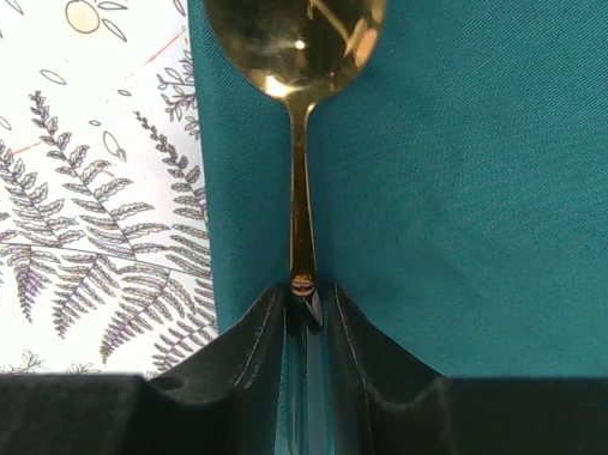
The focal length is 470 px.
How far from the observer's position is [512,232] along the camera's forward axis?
13.2 centimetres

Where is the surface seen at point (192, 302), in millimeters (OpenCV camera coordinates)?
(-38, 25, 160)

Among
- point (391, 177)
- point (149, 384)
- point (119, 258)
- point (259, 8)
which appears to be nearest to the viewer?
point (149, 384)

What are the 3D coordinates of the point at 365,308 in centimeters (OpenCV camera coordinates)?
(2.0, 2.6, 15.1)

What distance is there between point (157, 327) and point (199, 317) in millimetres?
17

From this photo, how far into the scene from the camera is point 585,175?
0.396 feet

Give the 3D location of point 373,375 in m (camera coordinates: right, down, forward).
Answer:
(0.012, 0.025, 0.079)

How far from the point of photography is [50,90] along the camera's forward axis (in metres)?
0.13

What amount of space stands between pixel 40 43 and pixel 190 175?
0.05 metres

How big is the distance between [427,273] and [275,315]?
2.00 inches

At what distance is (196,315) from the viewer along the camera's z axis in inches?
6.42

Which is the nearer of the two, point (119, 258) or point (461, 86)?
point (461, 86)

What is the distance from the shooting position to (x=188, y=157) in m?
0.13

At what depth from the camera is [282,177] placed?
13.0cm

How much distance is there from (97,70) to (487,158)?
10.4cm

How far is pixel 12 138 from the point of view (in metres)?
0.14

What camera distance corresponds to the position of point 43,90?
12.8cm

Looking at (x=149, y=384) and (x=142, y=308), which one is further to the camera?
(x=142, y=308)

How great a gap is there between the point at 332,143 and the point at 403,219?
0.03m

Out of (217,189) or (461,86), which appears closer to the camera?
(461,86)

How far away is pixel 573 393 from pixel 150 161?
12.4cm

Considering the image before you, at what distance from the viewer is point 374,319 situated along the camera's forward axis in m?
0.15

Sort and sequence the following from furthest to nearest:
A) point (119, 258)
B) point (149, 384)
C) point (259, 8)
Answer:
point (119, 258)
point (259, 8)
point (149, 384)
